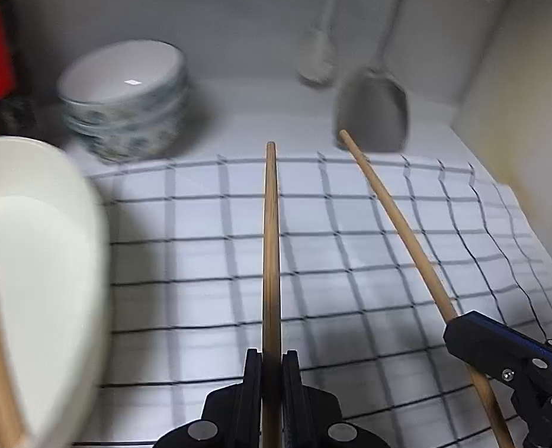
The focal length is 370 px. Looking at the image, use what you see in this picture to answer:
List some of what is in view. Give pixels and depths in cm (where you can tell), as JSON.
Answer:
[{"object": "checked cloth", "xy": [360, 252], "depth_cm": 31.2}, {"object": "counter", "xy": [248, 110], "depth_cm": 43.4}, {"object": "cream bowl", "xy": [82, 288]}, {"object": "hanging metal spatula", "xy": [371, 105], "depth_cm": 36.6}]

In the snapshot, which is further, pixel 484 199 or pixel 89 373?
pixel 484 199

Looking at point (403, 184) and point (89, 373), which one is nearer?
point (89, 373)

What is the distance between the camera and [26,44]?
29.3cm

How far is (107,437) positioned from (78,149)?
301 millimetres

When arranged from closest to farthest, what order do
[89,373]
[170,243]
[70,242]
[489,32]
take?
1. [89,373]
2. [70,242]
3. [170,243]
4. [489,32]

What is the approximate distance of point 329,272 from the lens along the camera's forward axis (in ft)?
0.959

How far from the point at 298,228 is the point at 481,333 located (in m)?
0.201

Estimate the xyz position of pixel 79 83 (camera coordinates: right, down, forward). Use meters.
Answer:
(-0.179, -0.135, 0.284)

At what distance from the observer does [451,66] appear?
0.449 meters

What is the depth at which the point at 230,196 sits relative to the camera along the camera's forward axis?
31.9cm

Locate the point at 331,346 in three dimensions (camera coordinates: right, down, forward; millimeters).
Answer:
(41, 87, 248)

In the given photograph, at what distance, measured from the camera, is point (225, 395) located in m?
0.093

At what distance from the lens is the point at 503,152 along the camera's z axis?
1.404ft

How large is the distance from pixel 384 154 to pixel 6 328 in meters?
0.399

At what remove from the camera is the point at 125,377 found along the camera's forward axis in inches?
8.23

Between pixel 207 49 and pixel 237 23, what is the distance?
0.045m

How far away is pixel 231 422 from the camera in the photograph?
80 millimetres
